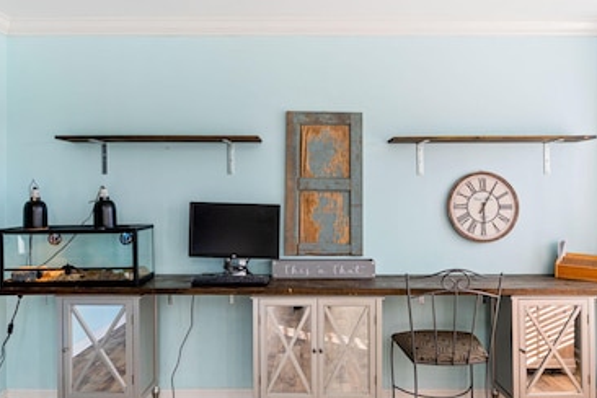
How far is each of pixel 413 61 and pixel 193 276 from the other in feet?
6.66

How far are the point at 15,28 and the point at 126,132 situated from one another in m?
1.01

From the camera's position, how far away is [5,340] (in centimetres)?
373

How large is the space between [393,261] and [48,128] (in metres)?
2.49

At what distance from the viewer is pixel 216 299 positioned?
11.9 ft

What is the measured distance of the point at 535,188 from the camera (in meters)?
3.40

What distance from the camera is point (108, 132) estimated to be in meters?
3.69

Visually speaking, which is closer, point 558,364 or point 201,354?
point 558,364

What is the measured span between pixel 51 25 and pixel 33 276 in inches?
64.9

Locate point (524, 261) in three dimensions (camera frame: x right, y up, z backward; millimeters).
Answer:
(1528, -423, -3406)

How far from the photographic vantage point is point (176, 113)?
3647mm

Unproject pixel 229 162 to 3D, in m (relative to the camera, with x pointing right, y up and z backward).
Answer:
(-0.45, 0.25, -3.60)

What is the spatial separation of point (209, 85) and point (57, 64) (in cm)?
103

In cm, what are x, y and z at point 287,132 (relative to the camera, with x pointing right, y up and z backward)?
(-6, 45, -355)

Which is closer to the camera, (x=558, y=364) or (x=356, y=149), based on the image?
(x=558, y=364)

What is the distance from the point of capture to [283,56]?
356cm

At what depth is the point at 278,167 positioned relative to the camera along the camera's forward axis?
3.57 meters

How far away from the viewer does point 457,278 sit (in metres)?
3.07

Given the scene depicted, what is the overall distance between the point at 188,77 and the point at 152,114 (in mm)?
349

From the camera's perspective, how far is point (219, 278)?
3.25 meters

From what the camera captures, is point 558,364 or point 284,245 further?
point 284,245
